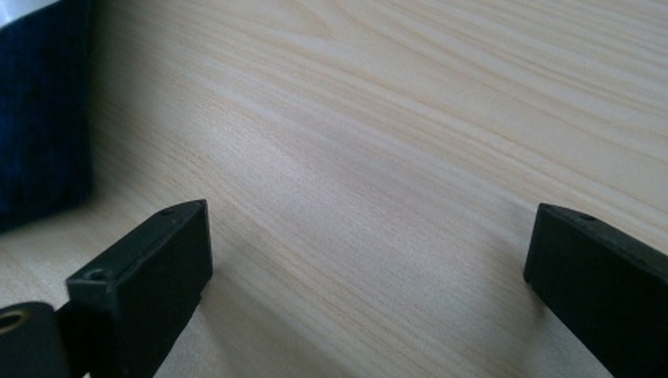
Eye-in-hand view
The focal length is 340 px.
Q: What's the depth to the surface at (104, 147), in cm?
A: 12.1 centimetres.
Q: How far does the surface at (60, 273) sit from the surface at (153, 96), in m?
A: 0.069 metres.
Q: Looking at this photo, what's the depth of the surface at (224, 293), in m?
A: 0.098 metres.
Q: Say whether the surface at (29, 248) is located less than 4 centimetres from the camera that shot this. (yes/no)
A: No.
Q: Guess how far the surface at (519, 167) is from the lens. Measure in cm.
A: 11.7 centimetres.
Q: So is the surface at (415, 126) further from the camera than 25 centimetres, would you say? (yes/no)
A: No.
